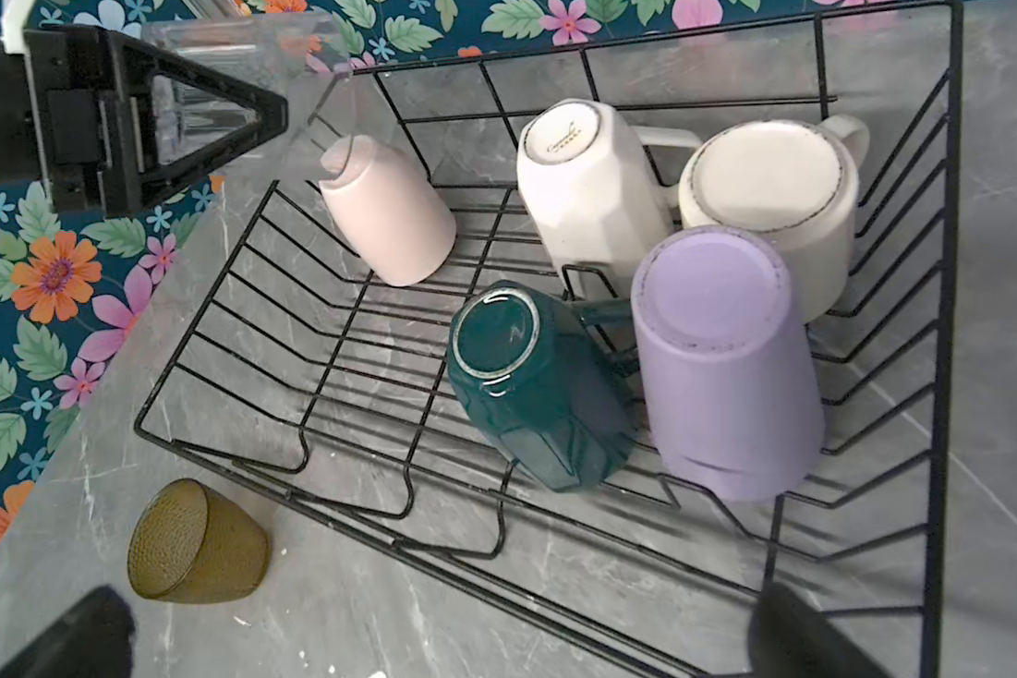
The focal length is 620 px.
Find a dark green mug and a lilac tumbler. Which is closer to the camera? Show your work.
Dark green mug: pixel (542, 392), depth ≈ 29.6 cm
Lilac tumbler: pixel (733, 400), depth ≈ 25.6 cm
Compare the depths: 25.6 < 29.6
Closer to the camera: lilac tumbler
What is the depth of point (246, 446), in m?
0.55
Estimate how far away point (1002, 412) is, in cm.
31.0
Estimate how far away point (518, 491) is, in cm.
40.6
